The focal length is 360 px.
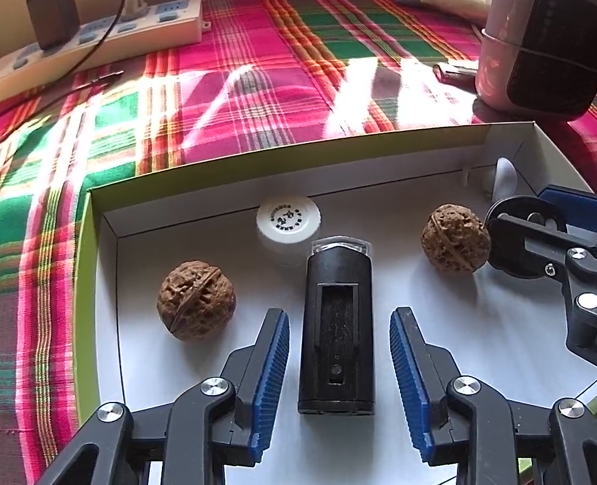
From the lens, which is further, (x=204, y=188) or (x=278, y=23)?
(x=278, y=23)

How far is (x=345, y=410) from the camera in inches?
4.24

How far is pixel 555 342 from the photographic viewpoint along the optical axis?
0.13 metres

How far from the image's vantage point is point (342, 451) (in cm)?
11.1

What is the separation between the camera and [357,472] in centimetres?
10.7

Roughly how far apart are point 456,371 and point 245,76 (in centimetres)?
22.8

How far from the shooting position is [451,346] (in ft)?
0.44

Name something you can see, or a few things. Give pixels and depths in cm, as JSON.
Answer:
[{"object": "shallow white box", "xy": [109, 274], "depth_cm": 13.9}, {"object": "plaid cloth", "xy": [235, 77], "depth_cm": 23.4}, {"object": "black case", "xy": [335, 330], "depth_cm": 11.6}]

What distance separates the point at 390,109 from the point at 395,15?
0.21m

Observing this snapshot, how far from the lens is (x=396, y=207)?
0.17 m

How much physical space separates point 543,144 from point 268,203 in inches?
6.30

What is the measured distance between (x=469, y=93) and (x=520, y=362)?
0.21m

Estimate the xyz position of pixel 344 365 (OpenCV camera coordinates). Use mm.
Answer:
(14, 40, 110)

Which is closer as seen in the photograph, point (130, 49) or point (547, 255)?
point (547, 255)

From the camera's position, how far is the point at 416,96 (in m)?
0.23

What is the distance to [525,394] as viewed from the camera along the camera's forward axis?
119 millimetres

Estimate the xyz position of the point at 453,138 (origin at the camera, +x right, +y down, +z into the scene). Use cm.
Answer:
(7.9, -5.4, 16.6)

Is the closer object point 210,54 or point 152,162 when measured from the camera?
point 152,162
